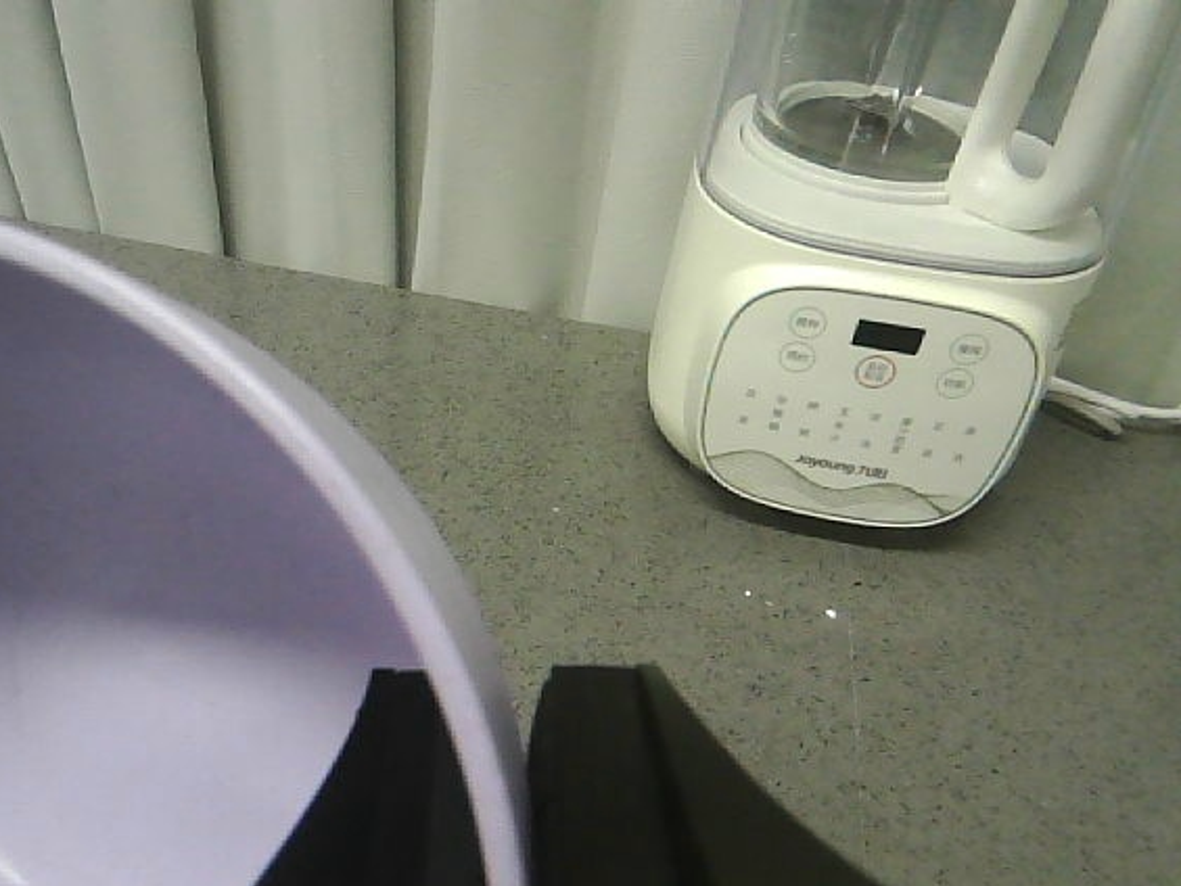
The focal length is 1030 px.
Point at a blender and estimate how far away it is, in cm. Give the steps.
Position in the image: (897, 210)
Edge pixels: (696, 168), (1089, 289)
Apparent span = sqrt((1089 - 696)**2 + (289 - 168)**2) = 411 px
True span ~ 19.2 cm
Distance = focal length * true span / apparent span = 1030 * 19.2 / 411 = 48.1 cm
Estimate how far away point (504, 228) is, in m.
0.702
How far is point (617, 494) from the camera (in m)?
0.588
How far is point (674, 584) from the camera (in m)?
0.536
